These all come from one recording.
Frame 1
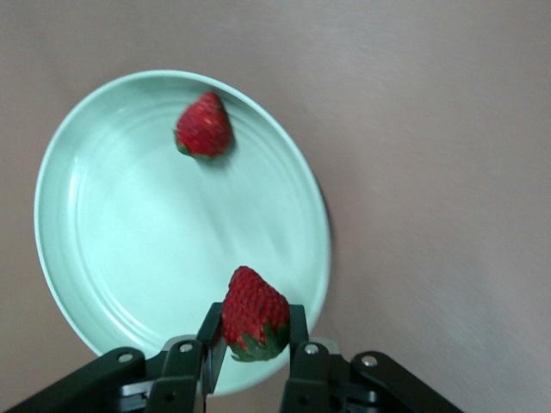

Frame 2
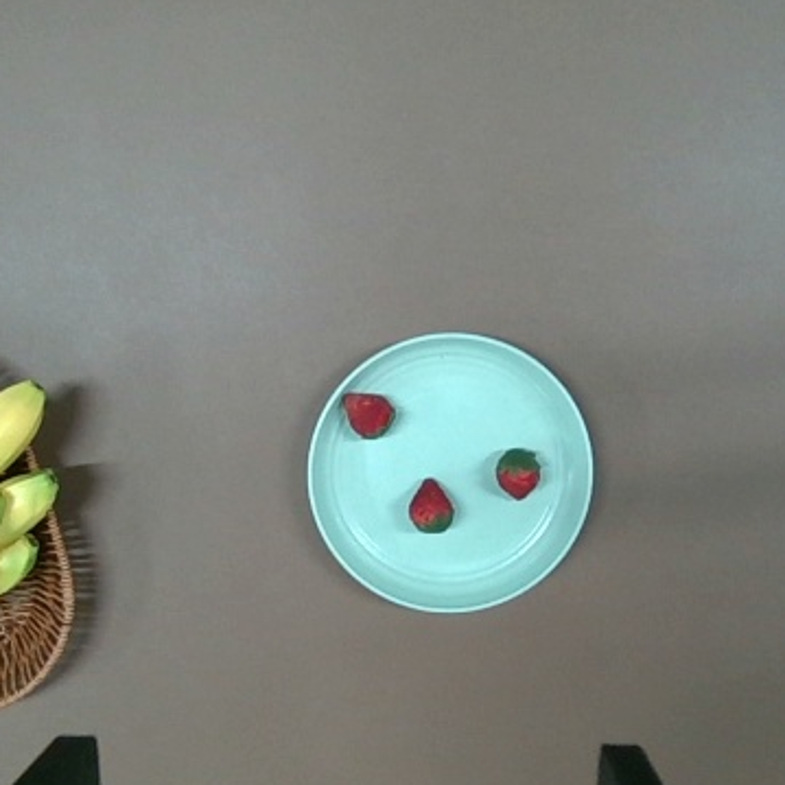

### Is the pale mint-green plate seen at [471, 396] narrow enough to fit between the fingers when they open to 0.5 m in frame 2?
Yes.

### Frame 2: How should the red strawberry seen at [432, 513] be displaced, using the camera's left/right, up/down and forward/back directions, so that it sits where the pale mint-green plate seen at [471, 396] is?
0.028 m to the right, 0.082 m up, 0.014 m forward.

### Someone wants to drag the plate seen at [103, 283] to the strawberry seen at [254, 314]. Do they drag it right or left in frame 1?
Right.

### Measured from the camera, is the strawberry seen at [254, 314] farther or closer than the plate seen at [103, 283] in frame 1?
Closer.

